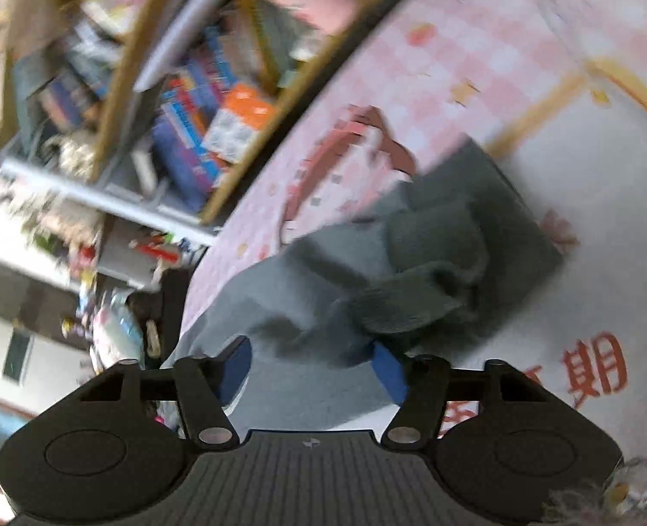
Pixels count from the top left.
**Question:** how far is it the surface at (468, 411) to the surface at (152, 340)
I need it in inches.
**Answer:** 32.3 inches

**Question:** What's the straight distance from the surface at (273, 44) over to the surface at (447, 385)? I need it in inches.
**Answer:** 21.8 inches

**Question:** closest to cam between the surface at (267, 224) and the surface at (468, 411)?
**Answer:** the surface at (468, 411)

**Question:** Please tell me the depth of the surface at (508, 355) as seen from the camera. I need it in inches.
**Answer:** 4.9 inches

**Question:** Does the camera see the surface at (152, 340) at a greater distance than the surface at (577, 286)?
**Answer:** yes

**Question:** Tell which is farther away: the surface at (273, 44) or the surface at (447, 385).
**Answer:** the surface at (273, 44)

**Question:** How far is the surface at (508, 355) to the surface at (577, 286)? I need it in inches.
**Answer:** 1.8 inches

